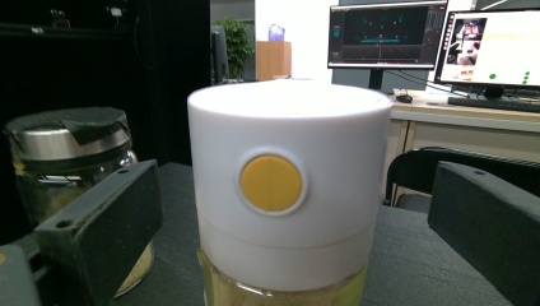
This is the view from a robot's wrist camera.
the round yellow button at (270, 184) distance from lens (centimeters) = 6.3
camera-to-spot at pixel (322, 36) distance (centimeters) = 421.4
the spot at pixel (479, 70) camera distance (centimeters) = 137.1
